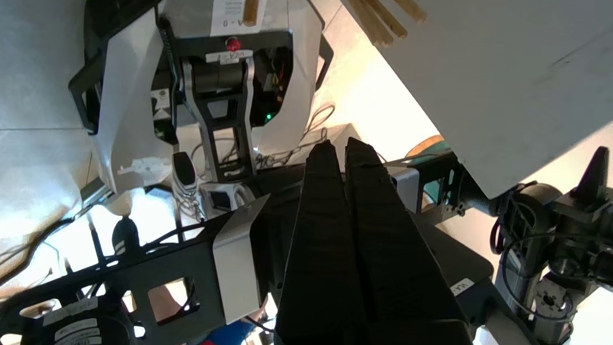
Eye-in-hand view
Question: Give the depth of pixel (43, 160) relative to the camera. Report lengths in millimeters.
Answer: 1043 millimeters.

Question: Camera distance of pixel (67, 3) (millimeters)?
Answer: 738 millimeters.

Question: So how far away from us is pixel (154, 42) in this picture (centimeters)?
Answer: 62.5 centimeters.

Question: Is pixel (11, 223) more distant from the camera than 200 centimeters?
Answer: Nope.

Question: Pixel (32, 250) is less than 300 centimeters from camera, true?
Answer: Yep.

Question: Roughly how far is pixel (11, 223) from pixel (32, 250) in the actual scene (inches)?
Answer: 8.5 inches.

